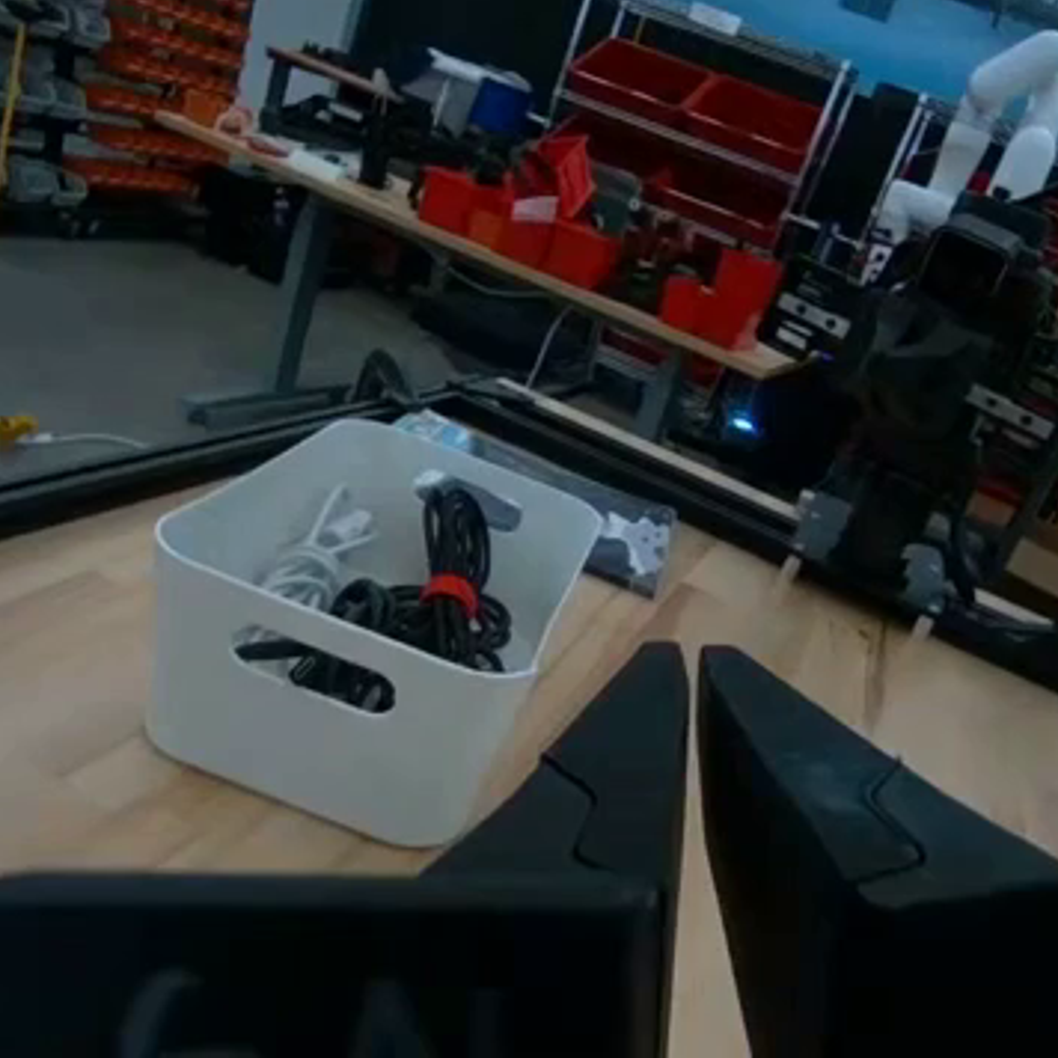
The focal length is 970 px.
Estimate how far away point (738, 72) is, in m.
4.829
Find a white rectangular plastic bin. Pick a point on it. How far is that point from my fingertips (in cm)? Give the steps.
Where the fingertips would meet: pixel (705, 701), depth ≈ 11.0 cm
White rectangular plastic bin: pixel (381, 771), depth ≈ 32.5 cm
Ahead = object depth - fingertip depth = 32.5 - 11.0 = 21.5 cm
Right of the fingertips ≈ -8.9 cm
Down from the fingertips ≈ 6.1 cm
Total distance = √(ahead² + right² + down²) = √(21.5² + (-8.9)² + 6.1²) = 24.1 cm
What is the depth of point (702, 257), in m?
2.516
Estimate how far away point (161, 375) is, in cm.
310.5
